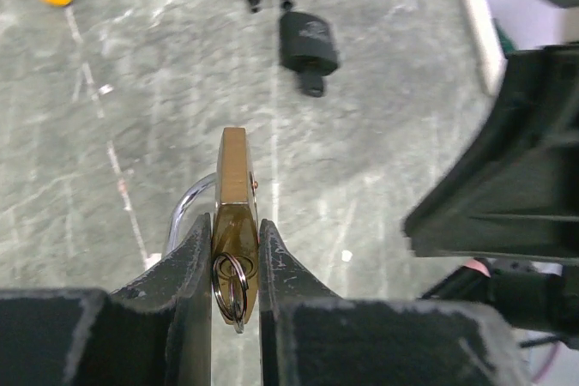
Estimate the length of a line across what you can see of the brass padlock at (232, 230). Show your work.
Actual size ~ 1.4 cm
Endpoints: (213, 230), (257, 230)
Size in the image = 257 - 213 = 44 px
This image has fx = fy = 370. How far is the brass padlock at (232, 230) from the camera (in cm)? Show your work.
Distance from the camera = focal length * actual size / size in the image = 370 * 1.4 / 44 = 11.8 cm
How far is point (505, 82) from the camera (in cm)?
20.5
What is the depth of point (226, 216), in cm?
11.6
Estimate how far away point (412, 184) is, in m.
0.407
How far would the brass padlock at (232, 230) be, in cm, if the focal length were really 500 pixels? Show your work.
Distance from the camera = focal length * actual size / size in the image = 500 * 1.4 / 44 = 15.9 cm
